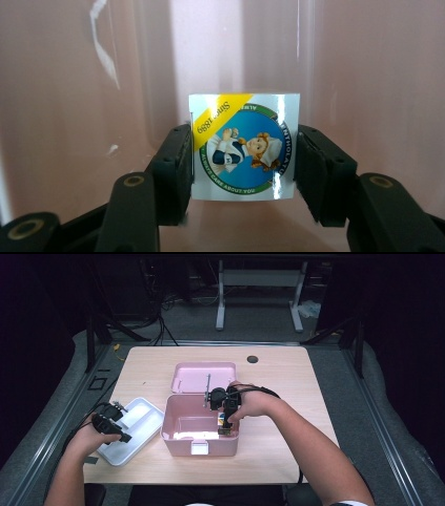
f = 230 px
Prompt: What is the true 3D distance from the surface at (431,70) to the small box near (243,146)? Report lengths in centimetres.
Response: 19.7

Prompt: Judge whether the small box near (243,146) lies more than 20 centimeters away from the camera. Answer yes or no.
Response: no

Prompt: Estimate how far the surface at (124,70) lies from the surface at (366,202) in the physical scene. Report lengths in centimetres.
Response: 18.1

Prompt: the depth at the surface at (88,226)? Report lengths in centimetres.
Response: 6.5

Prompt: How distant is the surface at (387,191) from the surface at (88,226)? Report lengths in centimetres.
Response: 8.6

